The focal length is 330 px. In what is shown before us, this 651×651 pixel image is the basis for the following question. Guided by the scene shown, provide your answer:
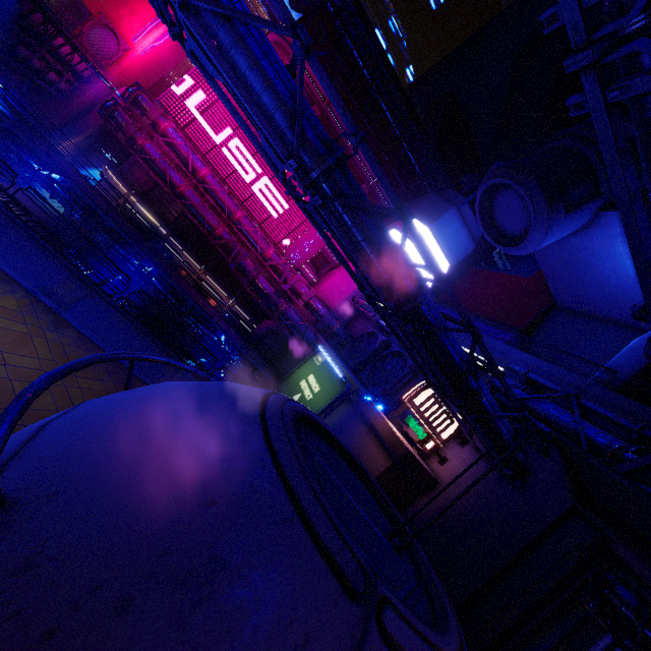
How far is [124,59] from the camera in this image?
36.5m

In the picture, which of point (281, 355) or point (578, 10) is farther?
point (281, 355)

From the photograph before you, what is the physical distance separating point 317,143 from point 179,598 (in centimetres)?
926

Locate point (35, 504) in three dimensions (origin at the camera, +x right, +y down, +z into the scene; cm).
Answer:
(-230, 141, 258)

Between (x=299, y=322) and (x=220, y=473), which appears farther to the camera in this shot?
(x=299, y=322)

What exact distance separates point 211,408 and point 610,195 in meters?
25.6

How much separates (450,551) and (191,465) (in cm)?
1618

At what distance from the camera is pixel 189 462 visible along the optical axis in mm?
2990

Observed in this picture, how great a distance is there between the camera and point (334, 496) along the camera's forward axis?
161 inches

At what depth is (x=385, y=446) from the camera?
1711 cm

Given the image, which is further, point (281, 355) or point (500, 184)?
point (281, 355)

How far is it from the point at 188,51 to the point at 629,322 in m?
30.9

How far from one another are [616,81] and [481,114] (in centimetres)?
7186

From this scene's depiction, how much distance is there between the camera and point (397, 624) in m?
2.77

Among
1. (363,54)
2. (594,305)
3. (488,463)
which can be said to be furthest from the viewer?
(363,54)

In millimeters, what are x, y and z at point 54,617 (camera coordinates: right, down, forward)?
(-1690, 1823, 2029)

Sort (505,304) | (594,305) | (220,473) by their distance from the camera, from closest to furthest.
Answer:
(220,473) < (594,305) < (505,304)

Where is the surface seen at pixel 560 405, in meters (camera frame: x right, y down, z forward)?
(11.82, 4.01, 16.34)

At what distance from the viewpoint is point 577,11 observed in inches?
144

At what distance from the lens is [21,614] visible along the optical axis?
2.03 m

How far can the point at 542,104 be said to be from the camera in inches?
1672

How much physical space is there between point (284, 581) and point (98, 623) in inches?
47.2

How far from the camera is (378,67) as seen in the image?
4141 centimetres
